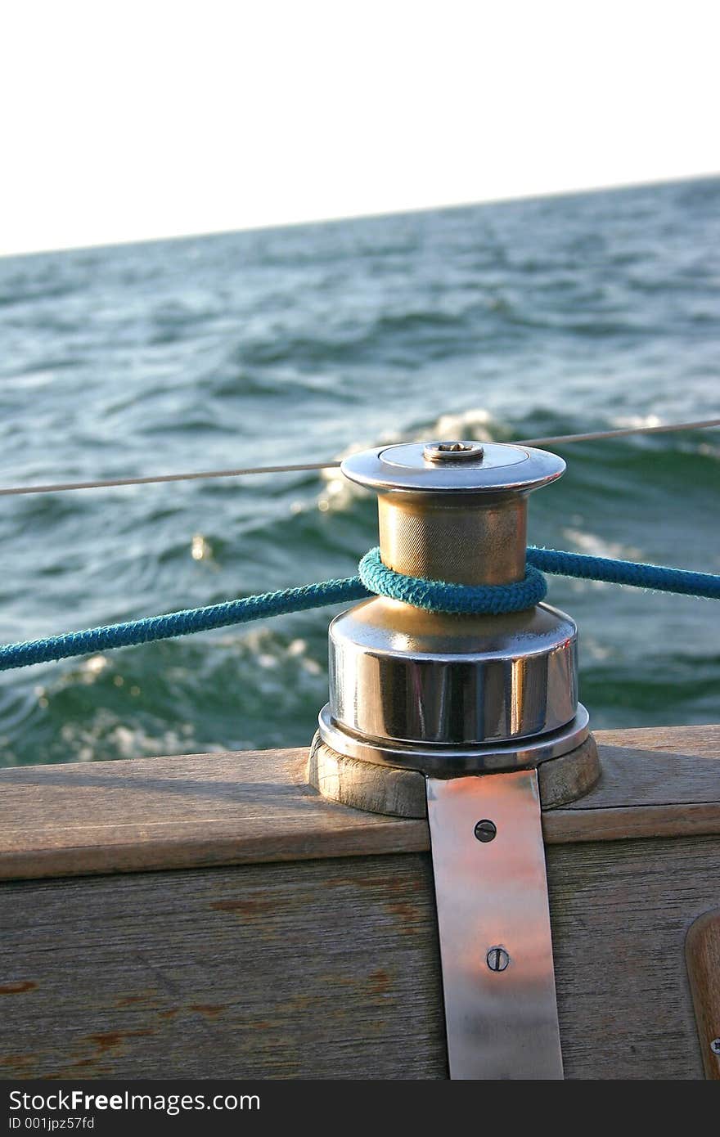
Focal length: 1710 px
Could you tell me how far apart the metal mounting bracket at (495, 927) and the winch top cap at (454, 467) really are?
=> Looks like 23.5 cm.
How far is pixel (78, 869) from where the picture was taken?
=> Estimated at 87.8 cm.
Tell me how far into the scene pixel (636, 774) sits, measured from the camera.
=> Depth: 93.9 cm.
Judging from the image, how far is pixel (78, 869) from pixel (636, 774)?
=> roughly 30.4 cm
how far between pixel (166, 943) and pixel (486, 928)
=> About 16.1 cm, straight-line.
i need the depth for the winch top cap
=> Looks like 89.4 cm.
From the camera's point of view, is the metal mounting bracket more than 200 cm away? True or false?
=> False.
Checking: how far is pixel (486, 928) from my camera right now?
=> Approximately 85.2 cm.
